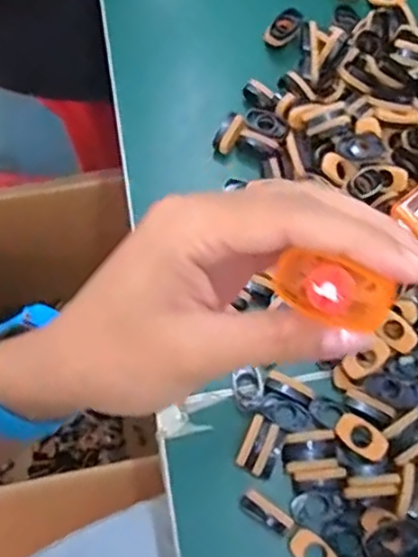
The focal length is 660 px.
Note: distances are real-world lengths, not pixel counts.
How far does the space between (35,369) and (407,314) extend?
27.8 cm

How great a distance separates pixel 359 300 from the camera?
19.5cm

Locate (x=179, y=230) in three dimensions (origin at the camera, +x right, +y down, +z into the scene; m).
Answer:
(-0.009, -0.015, 0.207)

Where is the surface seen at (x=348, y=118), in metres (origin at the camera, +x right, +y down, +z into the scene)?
(0.102, -0.117, 0.469)

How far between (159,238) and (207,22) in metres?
0.56

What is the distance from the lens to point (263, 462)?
0.41 metres

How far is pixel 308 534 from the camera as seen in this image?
0.40 meters

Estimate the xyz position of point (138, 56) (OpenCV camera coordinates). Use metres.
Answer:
(-0.076, -0.241, 0.699)

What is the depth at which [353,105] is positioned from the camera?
0.48m

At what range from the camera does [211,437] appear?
0.44 m

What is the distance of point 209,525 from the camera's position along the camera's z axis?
1.475ft

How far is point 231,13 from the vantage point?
27.22 inches

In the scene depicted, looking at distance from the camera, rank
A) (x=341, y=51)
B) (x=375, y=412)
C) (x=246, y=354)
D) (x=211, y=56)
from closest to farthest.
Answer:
(x=246, y=354) → (x=375, y=412) → (x=341, y=51) → (x=211, y=56)

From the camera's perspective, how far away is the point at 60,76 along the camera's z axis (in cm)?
80.5

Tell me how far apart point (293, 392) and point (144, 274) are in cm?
25.0

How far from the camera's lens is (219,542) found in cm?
44.8

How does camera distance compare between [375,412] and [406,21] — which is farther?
[406,21]

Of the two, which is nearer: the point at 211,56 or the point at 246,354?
the point at 246,354

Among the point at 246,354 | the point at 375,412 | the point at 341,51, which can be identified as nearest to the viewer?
the point at 246,354

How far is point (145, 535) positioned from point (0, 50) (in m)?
0.57

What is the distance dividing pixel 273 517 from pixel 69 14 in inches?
24.19

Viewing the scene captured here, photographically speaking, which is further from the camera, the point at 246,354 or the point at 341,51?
the point at 341,51

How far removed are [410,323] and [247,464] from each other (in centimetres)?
13.8
